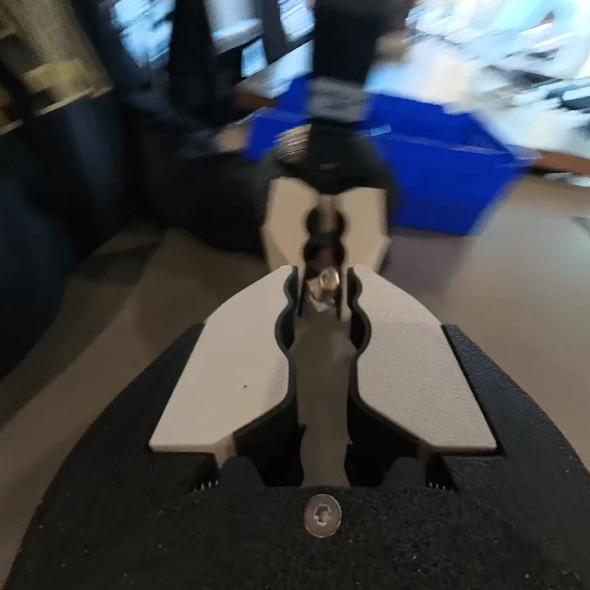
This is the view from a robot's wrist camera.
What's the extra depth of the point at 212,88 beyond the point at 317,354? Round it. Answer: About 0.36 m.
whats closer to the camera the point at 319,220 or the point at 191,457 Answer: The point at 191,457.
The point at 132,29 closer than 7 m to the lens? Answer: Yes.
